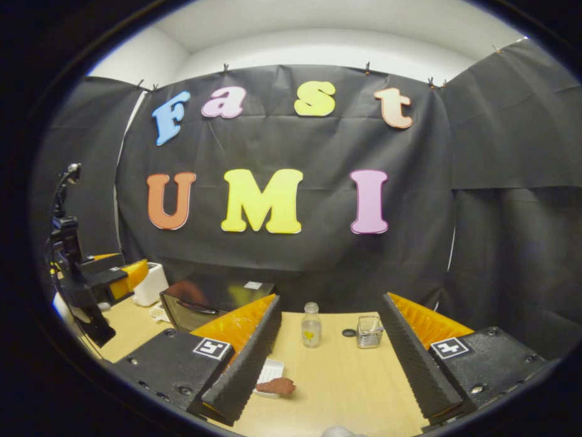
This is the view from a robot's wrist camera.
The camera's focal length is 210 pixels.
how much farther is the spot at pixel (366, 171) compared to the small white tray at (268, 369) That's about 383 mm.
Estimate depth: the spot at pixel (431, 236). Roughly 725 mm from the viewpoint.
Between the spot at pixel (366, 171) and the small white tray at (268, 369), how far is it? They're about 856 mm apart.
what depth is the spot at pixel (368, 127) at 767 mm.
Estimate depth: the spot at pixel (452, 307). Approximately 609 mm.
Would you say the spot at pixel (445, 203) sits under 600 mm away from the camera? Yes or no? No
What distance separates the spot at pixel (394, 247) from the spot at pixel (368, 127)? Roughly 619 mm in a straight line.
Please tell me the depth of the spot at pixel (353, 246) as seen from the camera. 788 mm.
